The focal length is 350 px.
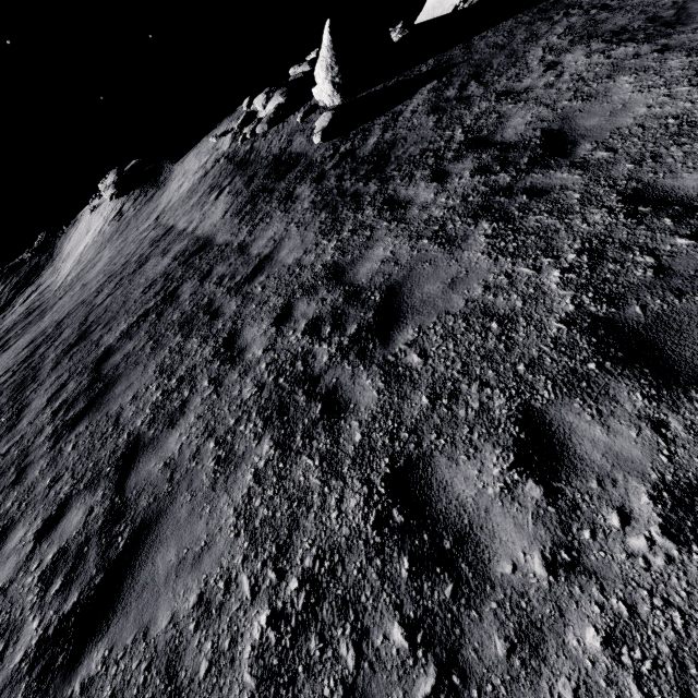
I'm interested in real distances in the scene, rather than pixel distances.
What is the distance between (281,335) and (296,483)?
8.25 feet

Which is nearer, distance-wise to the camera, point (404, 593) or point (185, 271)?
point (404, 593)

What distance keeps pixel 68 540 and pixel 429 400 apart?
4562 millimetres

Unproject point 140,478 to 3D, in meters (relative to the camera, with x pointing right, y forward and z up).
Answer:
(-2.62, 4.38, -1.62)

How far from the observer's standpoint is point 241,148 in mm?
15789

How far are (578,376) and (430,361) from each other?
50.9 inches

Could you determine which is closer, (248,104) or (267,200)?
(267,200)

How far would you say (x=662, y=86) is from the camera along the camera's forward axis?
5.26 meters

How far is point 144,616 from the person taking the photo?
3.02 metres

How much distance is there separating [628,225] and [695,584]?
3.39 meters

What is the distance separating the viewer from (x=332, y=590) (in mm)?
2518

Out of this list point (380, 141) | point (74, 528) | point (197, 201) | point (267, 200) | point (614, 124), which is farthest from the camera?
point (197, 201)

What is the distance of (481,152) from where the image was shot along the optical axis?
6.65 m

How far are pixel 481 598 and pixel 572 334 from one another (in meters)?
2.26

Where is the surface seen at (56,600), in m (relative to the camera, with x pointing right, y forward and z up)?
(-3.02, 3.59, -2.59)

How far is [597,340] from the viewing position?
9.72 ft

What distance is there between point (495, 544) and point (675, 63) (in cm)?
781

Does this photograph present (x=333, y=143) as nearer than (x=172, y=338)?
No

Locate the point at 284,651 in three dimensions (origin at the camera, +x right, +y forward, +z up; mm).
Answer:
(-443, 2383, -2066)

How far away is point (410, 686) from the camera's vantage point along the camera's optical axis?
6.53ft

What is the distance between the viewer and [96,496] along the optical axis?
4.51 meters

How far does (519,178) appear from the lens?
536 cm

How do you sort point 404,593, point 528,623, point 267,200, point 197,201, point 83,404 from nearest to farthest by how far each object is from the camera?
point 528,623 < point 404,593 < point 83,404 < point 267,200 < point 197,201
